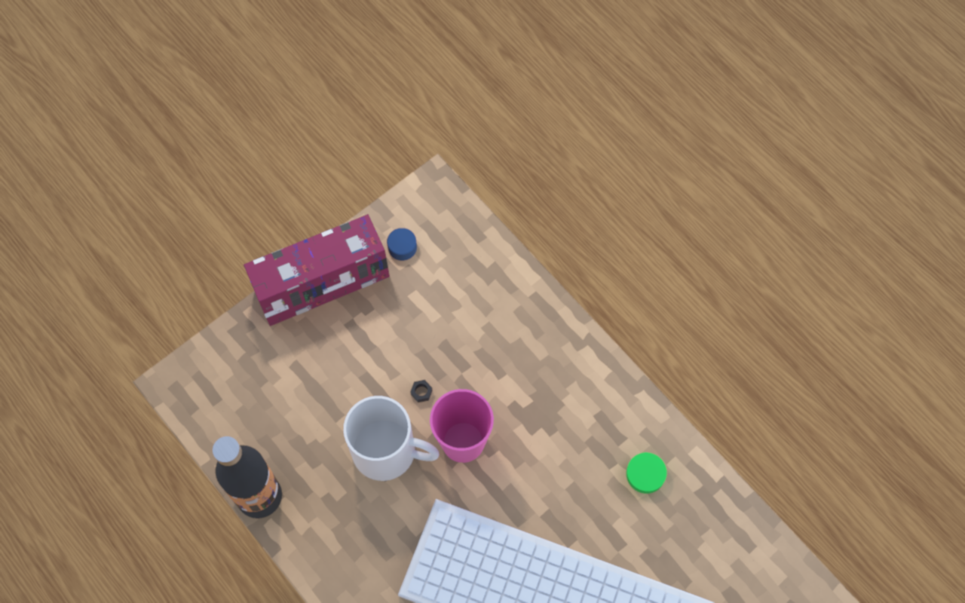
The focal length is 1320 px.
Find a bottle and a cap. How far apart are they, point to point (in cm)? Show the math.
Bottle: pixel (246, 478), depth ≈ 154.4 cm
Cap: pixel (646, 472), depth ≈ 169.6 cm
Gap in the image plane ≈ 48.8 cm
Depth gap = 169.6 − 154.4 = 15.2 cm
Straight-line distance = √(gap in the image plane² + depth gap²) = √(48.8² + 15.2²) = 51.1 cm
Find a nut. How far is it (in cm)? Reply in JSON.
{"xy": [418, 385], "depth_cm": 174.6}
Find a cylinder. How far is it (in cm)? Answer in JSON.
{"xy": [402, 244], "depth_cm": 180.5}
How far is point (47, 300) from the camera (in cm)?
252.8
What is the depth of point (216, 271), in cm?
254.8
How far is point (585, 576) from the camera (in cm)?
164.8
